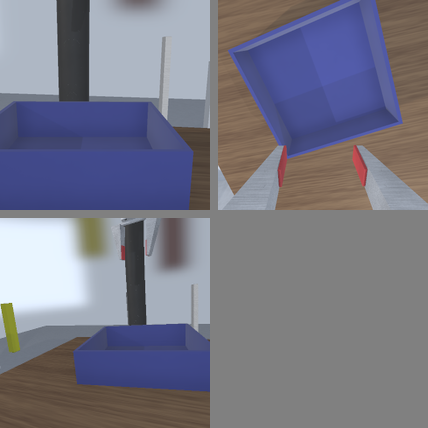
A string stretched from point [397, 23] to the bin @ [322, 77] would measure 19.5 centimeters.
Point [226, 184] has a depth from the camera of 143.0 centimeters.
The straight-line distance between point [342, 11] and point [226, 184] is 164.7 centimeters.
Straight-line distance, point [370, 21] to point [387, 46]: 8.7 centimeters.
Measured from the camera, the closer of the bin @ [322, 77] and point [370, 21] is point [370, 21].
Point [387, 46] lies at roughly 38.9 centimeters from the camera.
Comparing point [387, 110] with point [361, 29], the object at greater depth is point [387, 110].
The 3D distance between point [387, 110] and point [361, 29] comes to 20.0 centimeters.
